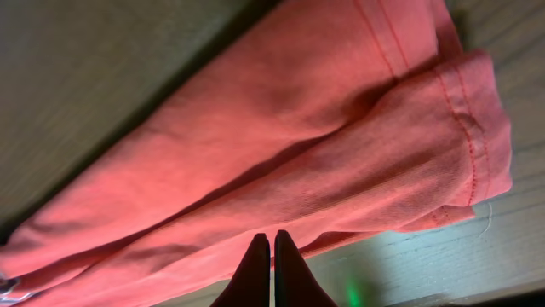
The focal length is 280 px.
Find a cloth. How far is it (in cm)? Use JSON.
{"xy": [329, 137], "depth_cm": 12.9}
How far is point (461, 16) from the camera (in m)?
0.113
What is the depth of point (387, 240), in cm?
20.1
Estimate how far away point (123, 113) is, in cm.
14.9
